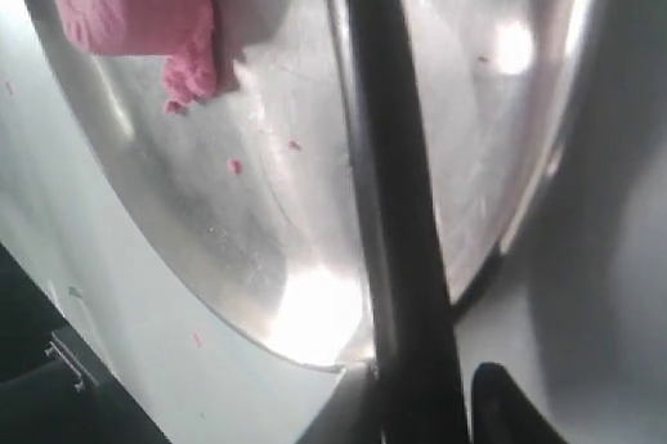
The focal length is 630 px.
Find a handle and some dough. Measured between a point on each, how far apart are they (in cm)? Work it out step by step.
Handle: pixel (420, 388), depth: about 10.2 cm
Dough: pixel (135, 27), depth: about 17.0 cm
Gap across the image: about 11.3 cm
Depth gap = 17.0 - 10.2 = 6.8 cm
Total distance = sqrt(gap across the image^2 + depth gap^2) = sqrt(11.3^2 + 6.8^2) = 13.2 cm
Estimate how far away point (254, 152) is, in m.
0.192
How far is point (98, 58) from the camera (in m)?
0.245
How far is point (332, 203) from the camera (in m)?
0.170
